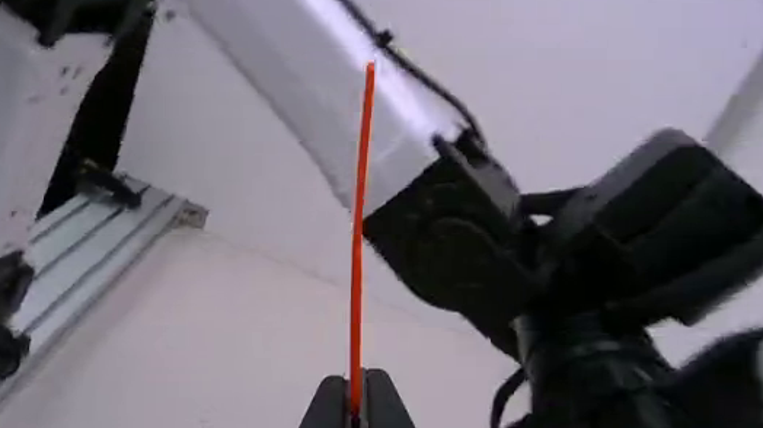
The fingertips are 15.9 inches off the table.
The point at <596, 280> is 15.2 inches above the table.
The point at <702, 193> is 17.2 inches above the table.
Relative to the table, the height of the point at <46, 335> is 1.3 inches.
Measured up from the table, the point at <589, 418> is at 14.7 inches.
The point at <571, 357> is 14.5 inches above the table.
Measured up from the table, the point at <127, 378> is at 0.0 inches.
